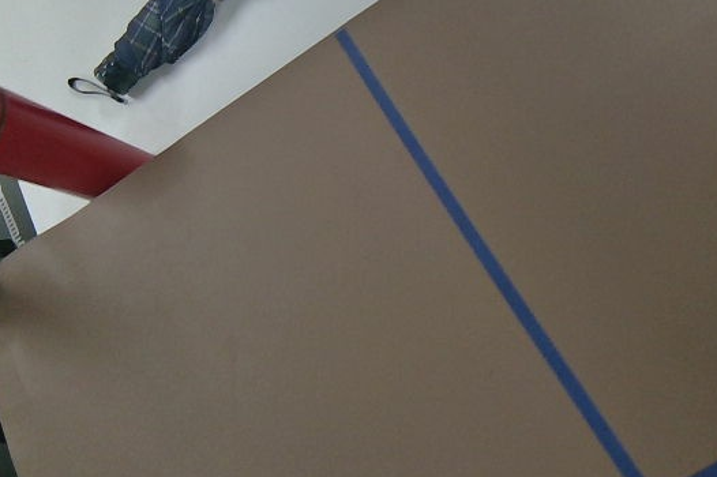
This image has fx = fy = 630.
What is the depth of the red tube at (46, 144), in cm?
45.7
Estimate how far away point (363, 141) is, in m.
0.47
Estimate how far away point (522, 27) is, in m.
0.46
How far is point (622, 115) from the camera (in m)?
0.42
